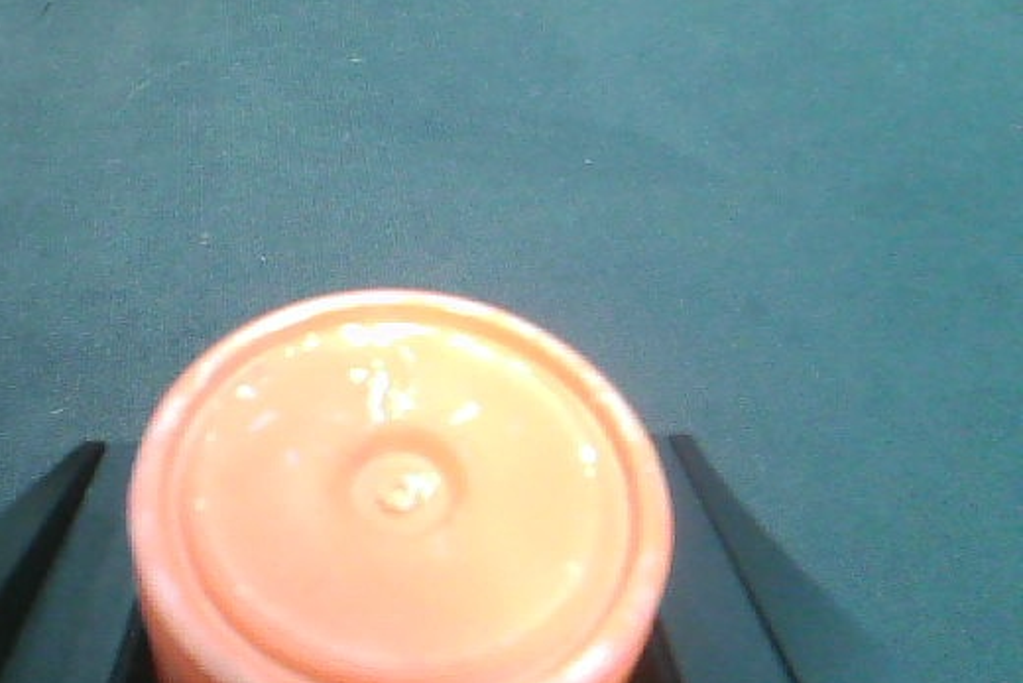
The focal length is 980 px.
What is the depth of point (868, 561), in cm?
42.9
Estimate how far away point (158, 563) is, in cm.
8.2
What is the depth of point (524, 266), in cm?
54.8
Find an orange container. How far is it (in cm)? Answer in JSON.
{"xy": [400, 518], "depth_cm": 8.6}
